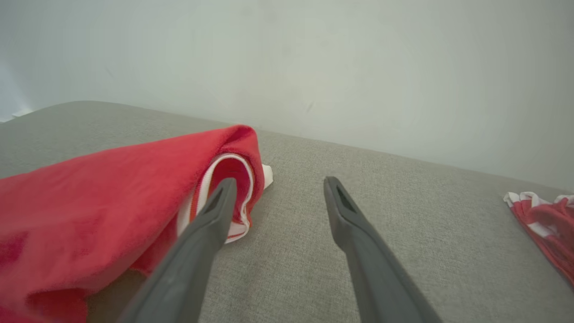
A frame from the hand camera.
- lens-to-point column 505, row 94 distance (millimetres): 362
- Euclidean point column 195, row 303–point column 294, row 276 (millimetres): 115
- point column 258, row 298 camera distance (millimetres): 154
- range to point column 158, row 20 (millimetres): 472
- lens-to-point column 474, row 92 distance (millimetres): 375
